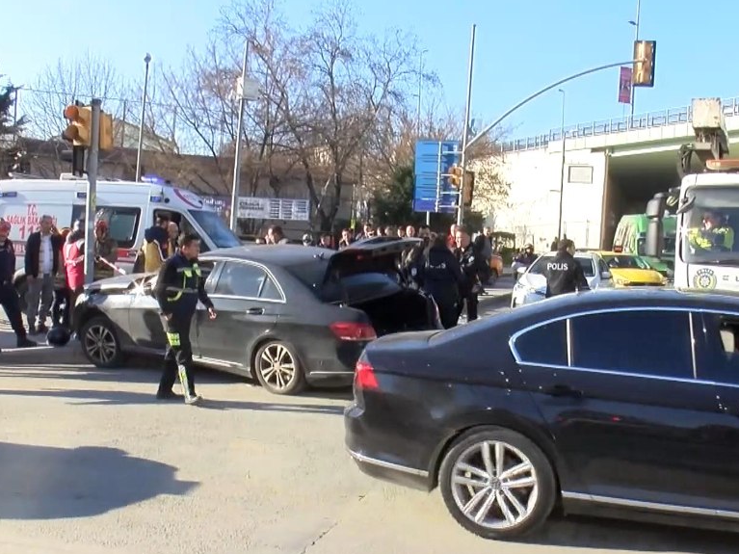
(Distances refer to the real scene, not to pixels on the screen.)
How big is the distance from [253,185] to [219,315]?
98.6 ft

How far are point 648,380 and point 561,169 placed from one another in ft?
169

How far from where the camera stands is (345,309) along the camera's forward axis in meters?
8.92

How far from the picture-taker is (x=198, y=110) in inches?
1486

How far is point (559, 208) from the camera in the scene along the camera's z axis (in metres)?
53.4

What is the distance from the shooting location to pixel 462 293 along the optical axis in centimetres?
1243

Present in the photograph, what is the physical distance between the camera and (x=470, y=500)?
5154 millimetres

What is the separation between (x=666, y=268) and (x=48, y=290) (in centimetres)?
1954

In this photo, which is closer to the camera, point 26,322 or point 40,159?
point 26,322

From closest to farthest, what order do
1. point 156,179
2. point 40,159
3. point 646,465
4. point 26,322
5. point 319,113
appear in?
1. point 646,465
2. point 26,322
3. point 156,179
4. point 319,113
5. point 40,159

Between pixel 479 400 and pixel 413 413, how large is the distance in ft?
1.39

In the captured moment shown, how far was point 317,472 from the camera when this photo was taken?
6500 millimetres

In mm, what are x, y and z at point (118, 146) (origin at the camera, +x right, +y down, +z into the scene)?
(-12563, -6517, 46529)

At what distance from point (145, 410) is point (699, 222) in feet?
20.9

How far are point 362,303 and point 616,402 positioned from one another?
15.2 feet

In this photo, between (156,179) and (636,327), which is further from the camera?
(156,179)

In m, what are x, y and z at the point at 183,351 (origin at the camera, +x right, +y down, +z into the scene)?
(-1.75, 0.70, 8.66)

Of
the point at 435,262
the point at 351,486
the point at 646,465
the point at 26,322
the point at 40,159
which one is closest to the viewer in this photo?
the point at 646,465

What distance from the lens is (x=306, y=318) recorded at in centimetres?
897

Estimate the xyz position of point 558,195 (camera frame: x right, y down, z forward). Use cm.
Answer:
(1210, -525, 5733)

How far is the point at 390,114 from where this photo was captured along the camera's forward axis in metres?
38.6

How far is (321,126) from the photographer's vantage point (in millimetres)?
36715
